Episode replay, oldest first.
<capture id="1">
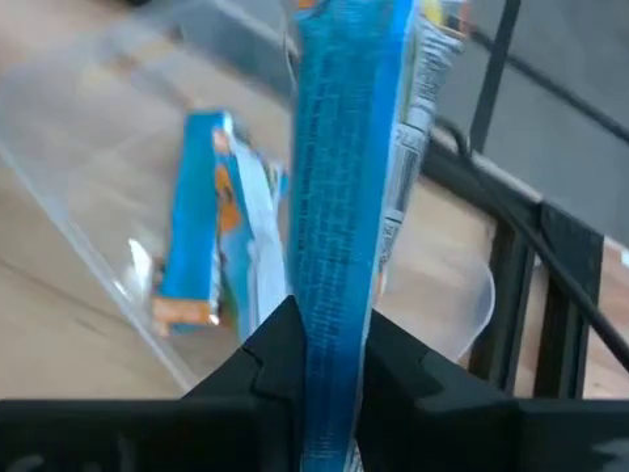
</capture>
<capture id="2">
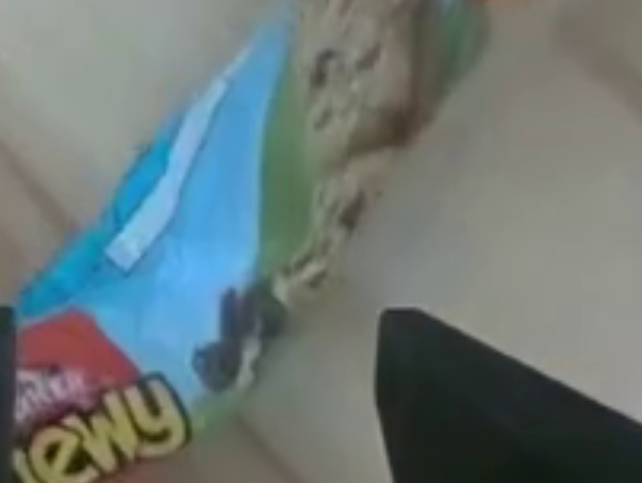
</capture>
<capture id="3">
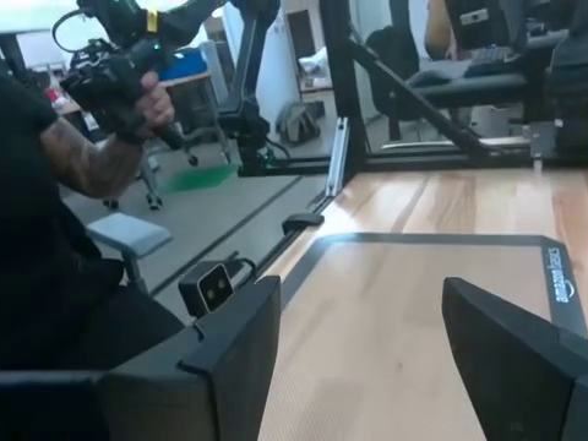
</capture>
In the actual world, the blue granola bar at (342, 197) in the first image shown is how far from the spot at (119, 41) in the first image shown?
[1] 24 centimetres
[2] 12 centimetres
[1] 24 centimetres
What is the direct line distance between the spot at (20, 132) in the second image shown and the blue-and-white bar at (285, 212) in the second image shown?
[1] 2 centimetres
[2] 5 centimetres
[2] 5 centimetres
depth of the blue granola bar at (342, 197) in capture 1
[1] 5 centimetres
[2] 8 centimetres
[2] 8 centimetres
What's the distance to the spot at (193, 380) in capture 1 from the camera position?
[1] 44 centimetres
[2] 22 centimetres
[2] 22 centimetres
